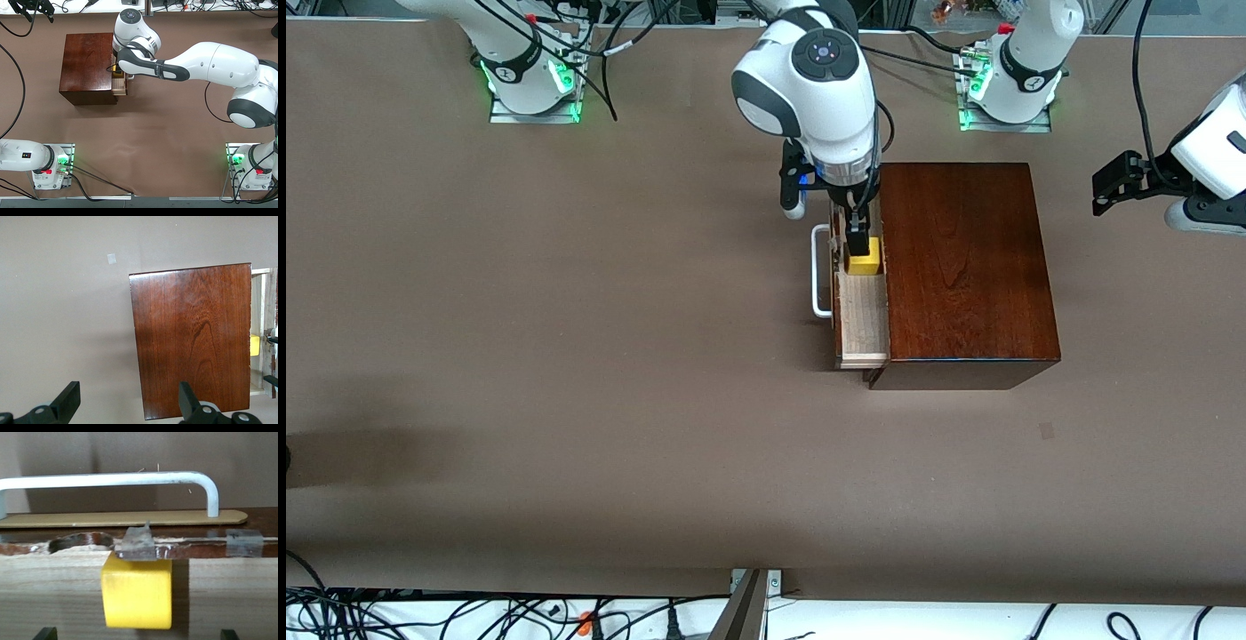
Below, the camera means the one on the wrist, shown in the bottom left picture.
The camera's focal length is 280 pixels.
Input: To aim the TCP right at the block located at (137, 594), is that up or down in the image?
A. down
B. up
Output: B
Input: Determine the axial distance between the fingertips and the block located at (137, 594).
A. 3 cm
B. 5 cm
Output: A
